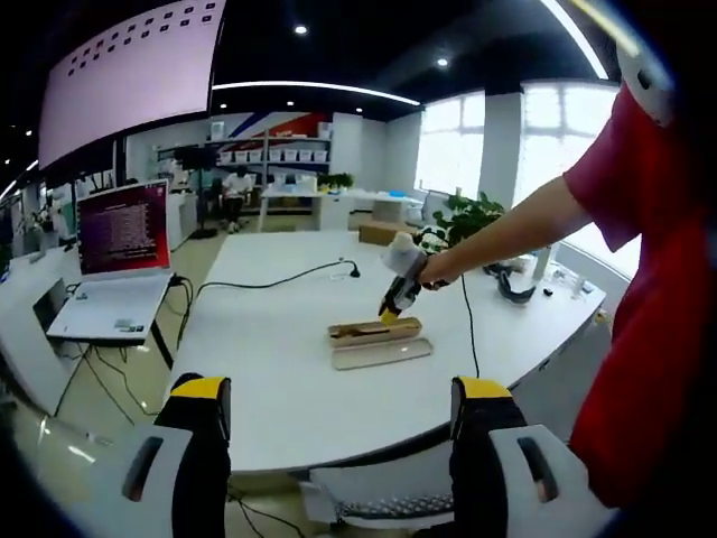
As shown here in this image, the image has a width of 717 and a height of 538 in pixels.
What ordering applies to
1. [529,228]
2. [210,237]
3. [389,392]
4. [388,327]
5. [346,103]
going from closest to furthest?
[529,228] → [389,392] → [388,327] → [210,237] → [346,103]

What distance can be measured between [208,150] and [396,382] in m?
4.532

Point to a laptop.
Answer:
(118, 258)

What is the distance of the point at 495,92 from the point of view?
2.117 metres

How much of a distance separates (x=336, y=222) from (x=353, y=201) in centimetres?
39.0

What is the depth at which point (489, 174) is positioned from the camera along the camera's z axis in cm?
263.4

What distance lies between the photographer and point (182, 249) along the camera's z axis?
3047 mm

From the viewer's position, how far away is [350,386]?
16.30 inches

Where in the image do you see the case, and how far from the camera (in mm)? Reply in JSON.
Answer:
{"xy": [374, 330], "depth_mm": 565}

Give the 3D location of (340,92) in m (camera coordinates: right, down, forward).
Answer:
(-0.242, -4.121, 4.355)

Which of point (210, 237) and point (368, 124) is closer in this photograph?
point (210, 237)

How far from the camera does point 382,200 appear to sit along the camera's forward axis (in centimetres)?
340.8

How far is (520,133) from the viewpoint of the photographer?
1.982m

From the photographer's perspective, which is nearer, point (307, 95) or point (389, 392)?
point (389, 392)

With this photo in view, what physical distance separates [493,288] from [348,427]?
823 mm

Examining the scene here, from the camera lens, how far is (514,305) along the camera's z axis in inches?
29.09

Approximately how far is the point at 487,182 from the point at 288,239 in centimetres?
284.5

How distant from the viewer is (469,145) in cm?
296.4

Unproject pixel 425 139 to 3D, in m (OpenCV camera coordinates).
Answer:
(1.486, -2.620, 4.052)
